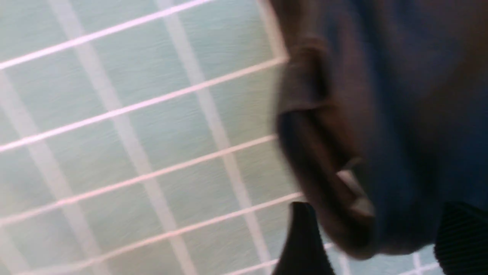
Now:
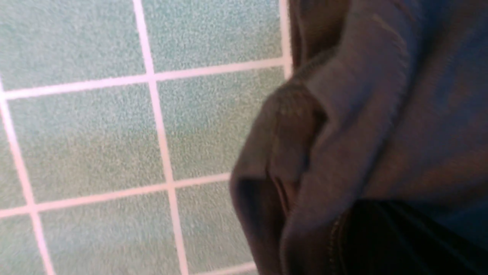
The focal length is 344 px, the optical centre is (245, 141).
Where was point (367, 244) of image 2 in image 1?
on the gripper
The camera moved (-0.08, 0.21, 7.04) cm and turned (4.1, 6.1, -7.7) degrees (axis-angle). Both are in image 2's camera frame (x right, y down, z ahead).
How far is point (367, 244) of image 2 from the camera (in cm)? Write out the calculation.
In image 1: it moves with the camera, so can't triangulate
Depth by eye ≈ 9.6 cm
